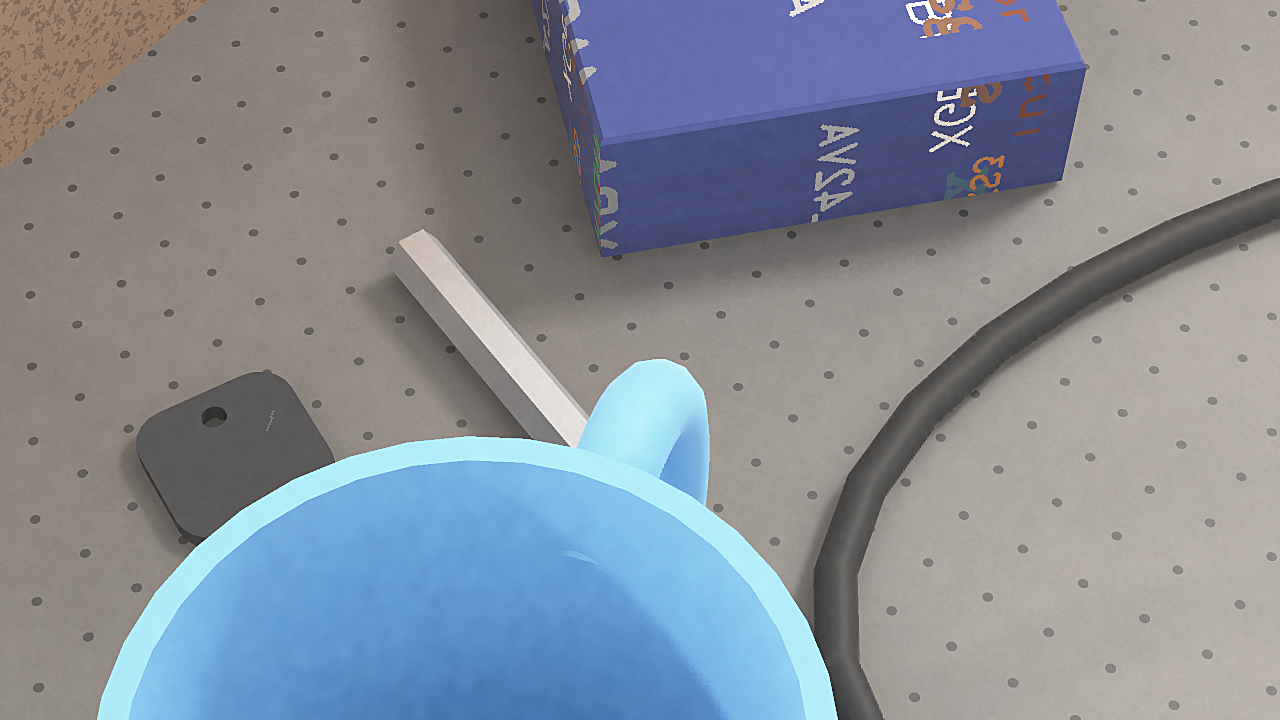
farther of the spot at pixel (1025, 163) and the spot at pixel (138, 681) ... The spot at pixel (1025, 163)
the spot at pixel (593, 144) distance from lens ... 38.0cm
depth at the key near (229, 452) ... 36.8cm
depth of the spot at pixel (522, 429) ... 37.5cm
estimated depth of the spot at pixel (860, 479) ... 36.2cm
